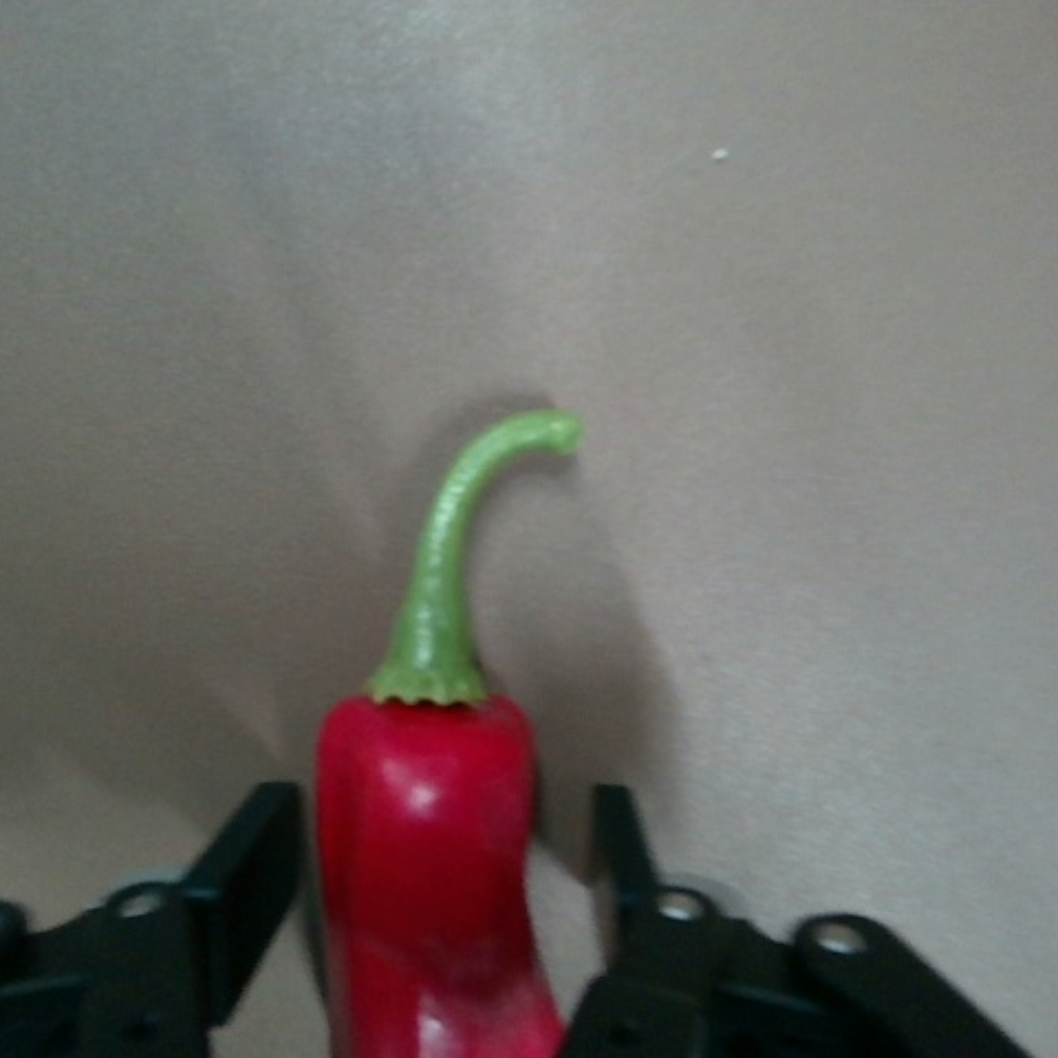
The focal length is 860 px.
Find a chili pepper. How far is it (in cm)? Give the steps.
Pixel: (428, 871)
Opposite edges: (320, 730), (531, 736)
Size in pixels = √((531 − 320)² + (736 − 730)²) = 211 px
True size ≈ 3.3 cm
Distance from the camera = focal length × true size / size in pixels = 860 × 3.3 / 211 = 13.5 cm
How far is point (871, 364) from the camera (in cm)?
14.3
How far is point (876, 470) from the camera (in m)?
0.144
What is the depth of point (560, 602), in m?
0.146
